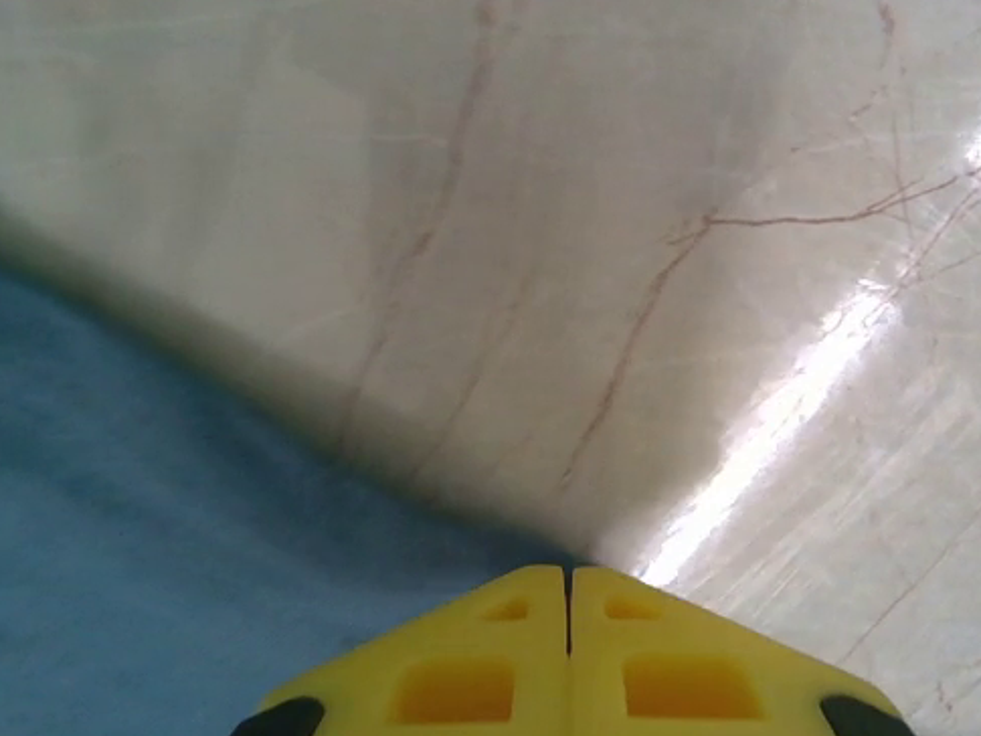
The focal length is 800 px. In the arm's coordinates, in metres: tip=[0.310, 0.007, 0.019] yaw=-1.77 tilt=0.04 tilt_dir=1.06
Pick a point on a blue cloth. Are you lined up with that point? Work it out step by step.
Blue cloth: at (120, 494)
Spot straight below the gripper: (570, 555)
Offset right in the picture ≈ -0.056 m
Offset up in the picture ≈ 0.009 m
Picture right, in the arm's axes = (cos(yaw), sin(yaw)) = (cos(-1.77), sin(-1.77)) = (-0.198, -0.980)
Picture up, in the arm's axes = (-sin(yaw), cos(yaw)) = (0.980, -0.198)
Move = offset right × picture right + offset up × picture up = -0.056 × (-0.198, -0.980) + 0.009 × (0.980, -0.198) = (0.020, 0.053) m
New position = tip + move = (0.310, 0.007) + (0.020, 0.053) = (0.330, 0.060) m
Length of the move = √(0.020² + 0.053²) = 0.057 m
Lined up (within 0.02 m)? 0.057 ≥ 0.02, so no
